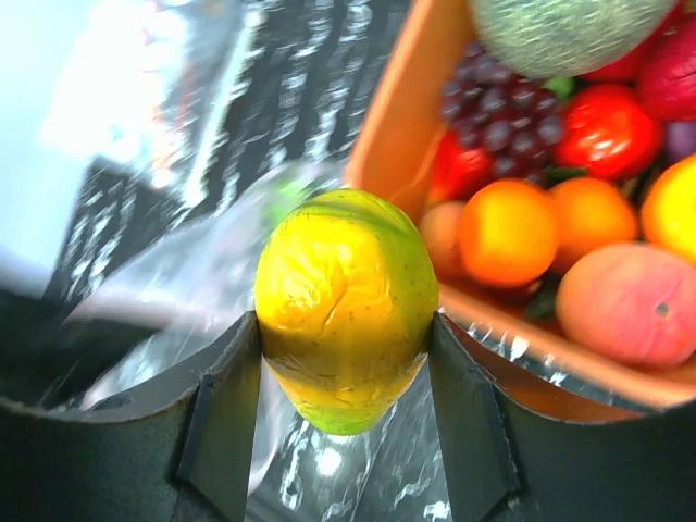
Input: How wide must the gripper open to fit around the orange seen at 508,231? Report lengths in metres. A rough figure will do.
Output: Around 0.07 metres across.
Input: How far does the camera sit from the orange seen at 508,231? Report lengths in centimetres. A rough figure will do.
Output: Looks like 28 centimetres.
